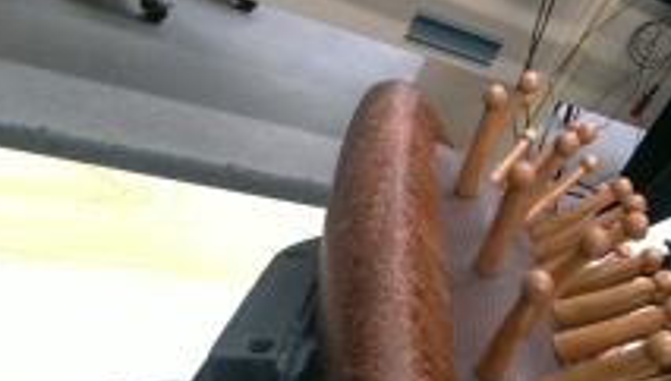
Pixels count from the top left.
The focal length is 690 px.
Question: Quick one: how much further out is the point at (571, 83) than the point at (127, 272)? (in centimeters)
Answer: The point at (571, 83) is farther by 124.9 cm.

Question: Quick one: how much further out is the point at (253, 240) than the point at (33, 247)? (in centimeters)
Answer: The point at (253, 240) is farther by 5.9 cm.

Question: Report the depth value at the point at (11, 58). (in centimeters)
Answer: 145.8 cm from the camera.

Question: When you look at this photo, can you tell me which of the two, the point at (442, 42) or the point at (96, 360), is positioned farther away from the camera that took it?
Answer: The point at (442, 42).

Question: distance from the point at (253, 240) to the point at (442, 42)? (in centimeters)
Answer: They're about 117.1 cm apart.

